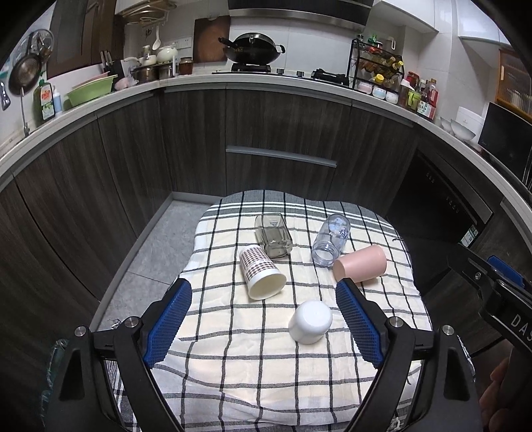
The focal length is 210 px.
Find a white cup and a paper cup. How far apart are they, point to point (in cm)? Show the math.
White cup: at (311, 320), depth ≈ 28.9 cm
Paper cup: at (265, 281), depth ≈ 34.8 cm
Offset across the image ≈ 8.7 cm
Depth offset = 34.8 - 28.9 = 5.9 cm
Distance = sqrt(offset across the image^2 + depth offset^2) = sqrt(8.7^2 + 5.9^2) = 10.5 cm
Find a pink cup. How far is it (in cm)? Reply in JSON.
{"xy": [362, 264], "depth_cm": 38.4}
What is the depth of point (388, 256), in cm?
48.0
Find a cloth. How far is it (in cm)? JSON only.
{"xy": [233, 369], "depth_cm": 27.3}
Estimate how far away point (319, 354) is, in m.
0.301
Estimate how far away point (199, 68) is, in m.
1.131
